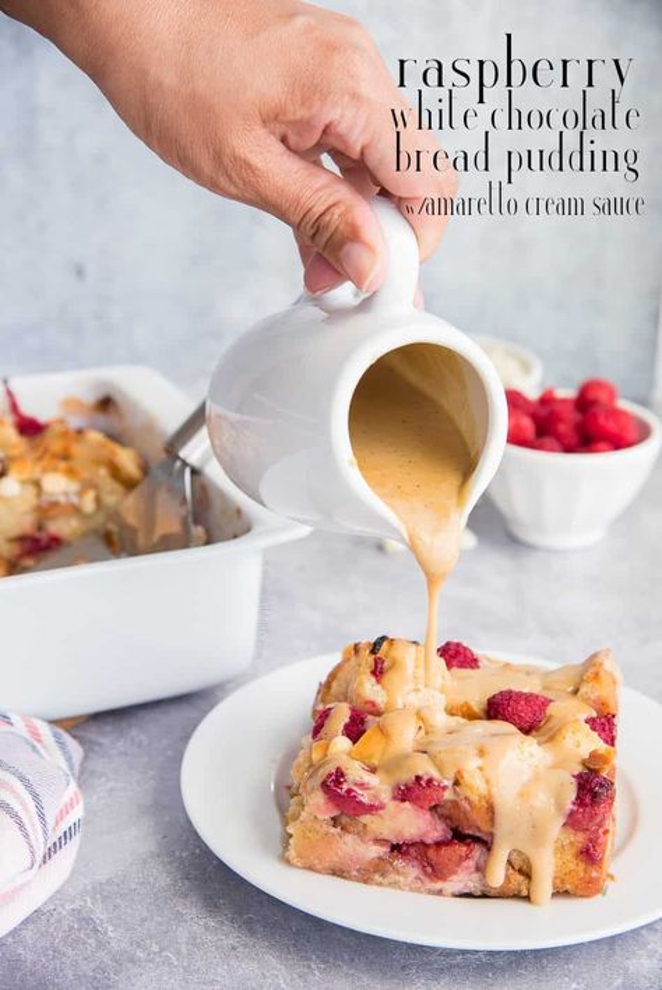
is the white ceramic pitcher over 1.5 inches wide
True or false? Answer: True.
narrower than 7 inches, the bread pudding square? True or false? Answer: True.
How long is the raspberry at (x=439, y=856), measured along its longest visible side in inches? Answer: Approximately 0.9 inches.
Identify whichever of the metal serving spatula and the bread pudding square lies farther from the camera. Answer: The metal serving spatula.
